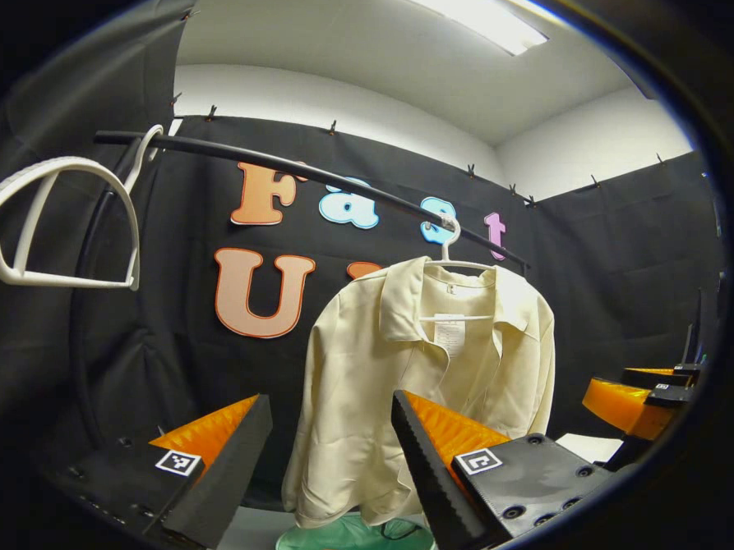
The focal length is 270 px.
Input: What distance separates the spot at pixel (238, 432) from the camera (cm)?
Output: Approx. 8.8 centimetres.
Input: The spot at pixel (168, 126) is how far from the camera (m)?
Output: Approx. 0.677 metres.
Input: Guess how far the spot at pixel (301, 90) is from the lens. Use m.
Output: Approx. 1.502 metres.
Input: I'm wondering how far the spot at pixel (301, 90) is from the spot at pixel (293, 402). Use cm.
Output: Approx. 223.6 centimetres.
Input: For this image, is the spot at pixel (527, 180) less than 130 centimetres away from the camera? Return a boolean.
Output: False
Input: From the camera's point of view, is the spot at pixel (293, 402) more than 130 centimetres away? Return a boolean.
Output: False
